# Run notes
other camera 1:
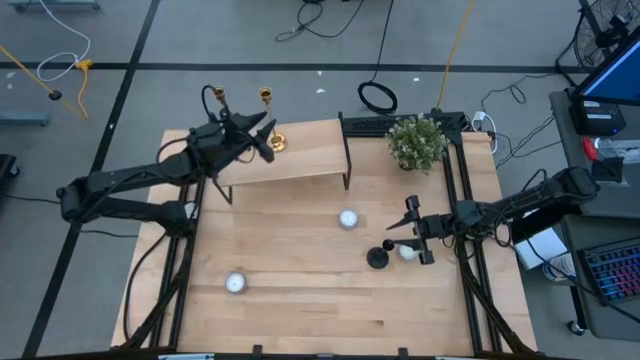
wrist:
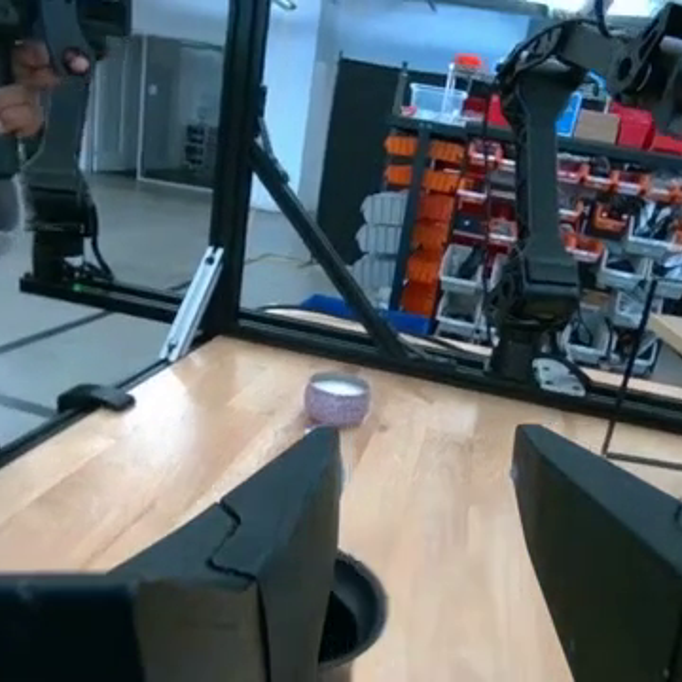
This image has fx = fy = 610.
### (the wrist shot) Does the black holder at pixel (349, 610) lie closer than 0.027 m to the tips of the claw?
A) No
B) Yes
A)

